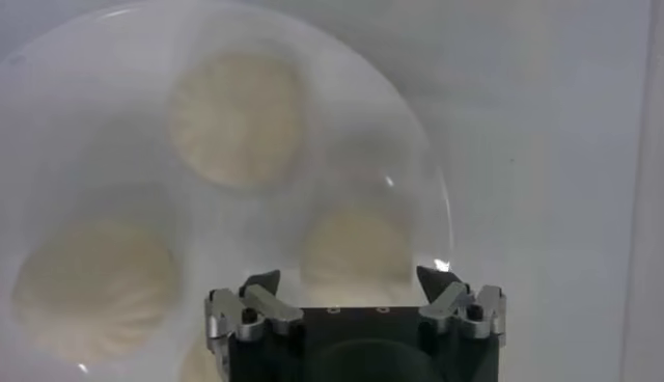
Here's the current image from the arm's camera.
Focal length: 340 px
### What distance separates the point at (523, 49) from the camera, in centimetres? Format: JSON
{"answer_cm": 29}

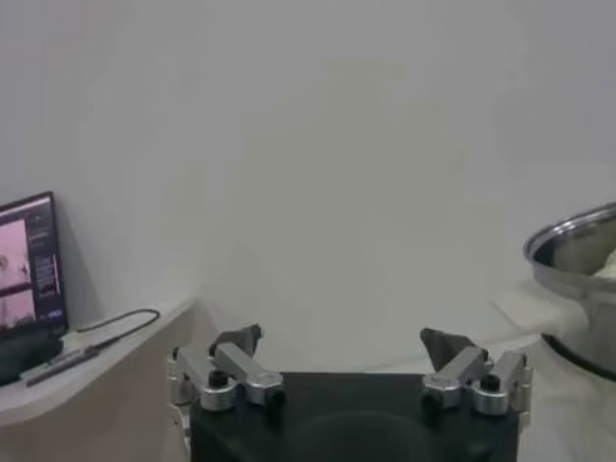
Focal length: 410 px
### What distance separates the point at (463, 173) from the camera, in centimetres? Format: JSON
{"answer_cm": 65}

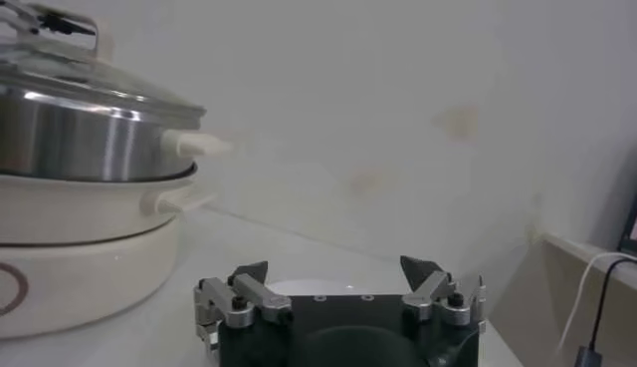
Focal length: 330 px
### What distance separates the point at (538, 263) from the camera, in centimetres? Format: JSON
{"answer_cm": 69}

